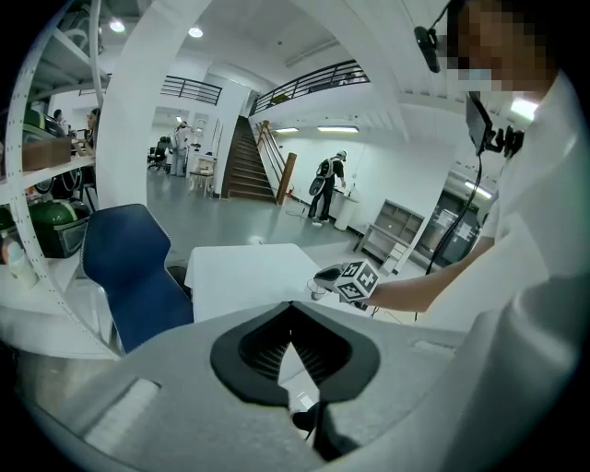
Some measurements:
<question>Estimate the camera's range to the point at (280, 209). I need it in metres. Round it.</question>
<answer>Roughly 3.04m from the viewpoint.</answer>
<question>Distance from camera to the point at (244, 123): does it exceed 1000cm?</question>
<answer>Nope</answer>
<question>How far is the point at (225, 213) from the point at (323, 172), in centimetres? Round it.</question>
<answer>About 229cm apart.</answer>
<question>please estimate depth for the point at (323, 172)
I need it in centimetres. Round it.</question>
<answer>Looks like 303cm.</answer>
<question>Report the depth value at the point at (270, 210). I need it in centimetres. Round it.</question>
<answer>About 279cm.</answer>
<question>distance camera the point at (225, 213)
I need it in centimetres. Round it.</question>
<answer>That's 205cm.</answer>
